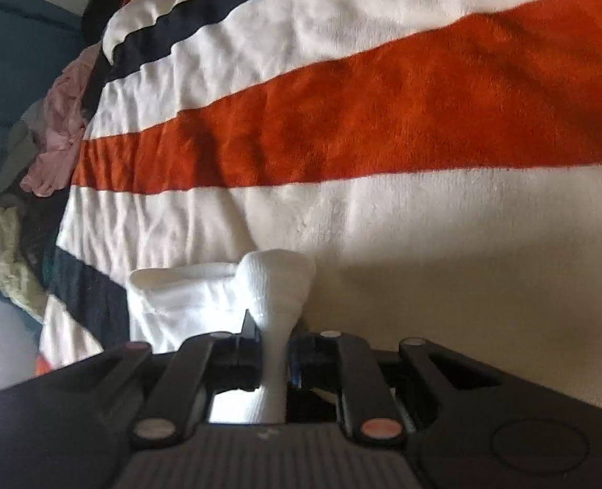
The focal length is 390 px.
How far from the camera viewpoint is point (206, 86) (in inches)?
13.88

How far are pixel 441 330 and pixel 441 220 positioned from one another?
1.77 inches

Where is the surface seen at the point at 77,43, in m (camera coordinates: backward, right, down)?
(-1.527, -1.111, -1.012)

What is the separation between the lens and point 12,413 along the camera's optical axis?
0.05 metres

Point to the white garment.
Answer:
(277, 278)

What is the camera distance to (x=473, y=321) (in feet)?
0.44

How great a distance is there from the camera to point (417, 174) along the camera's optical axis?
16.7 centimetres

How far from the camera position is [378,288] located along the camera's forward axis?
174mm

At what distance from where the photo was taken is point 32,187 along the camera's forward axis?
111.4 centimetres

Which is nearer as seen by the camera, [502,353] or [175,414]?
[175,414]

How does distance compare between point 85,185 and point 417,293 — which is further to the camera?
point 85,185

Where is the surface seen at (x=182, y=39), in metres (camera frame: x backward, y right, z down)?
(-0.428, -0.148, -0.261)

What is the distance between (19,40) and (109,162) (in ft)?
5.16

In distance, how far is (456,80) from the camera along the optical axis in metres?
0.16

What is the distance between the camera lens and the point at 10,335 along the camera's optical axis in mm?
1354

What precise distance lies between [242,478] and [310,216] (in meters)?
0.18
